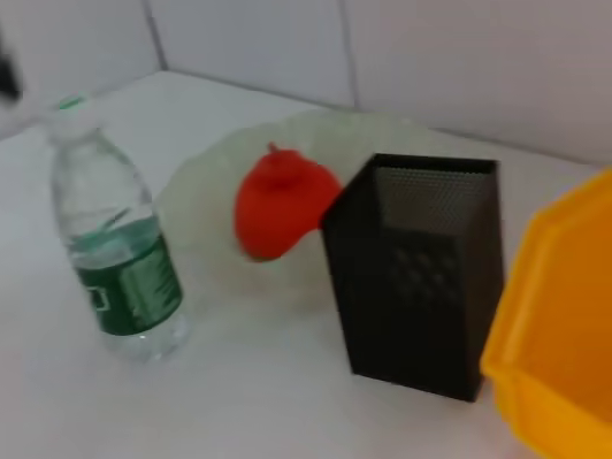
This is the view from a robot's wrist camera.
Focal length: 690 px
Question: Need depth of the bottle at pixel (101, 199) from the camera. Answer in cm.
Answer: 41.3

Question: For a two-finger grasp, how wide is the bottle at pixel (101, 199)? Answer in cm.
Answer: 5.7

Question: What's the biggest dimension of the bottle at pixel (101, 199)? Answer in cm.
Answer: 17.7

